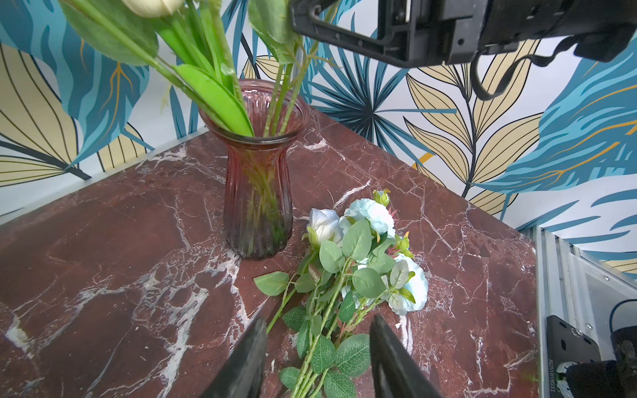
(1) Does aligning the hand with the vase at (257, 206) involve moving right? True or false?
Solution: False
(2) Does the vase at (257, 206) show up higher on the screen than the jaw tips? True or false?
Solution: True
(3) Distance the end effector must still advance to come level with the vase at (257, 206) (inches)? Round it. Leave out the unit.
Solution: 7
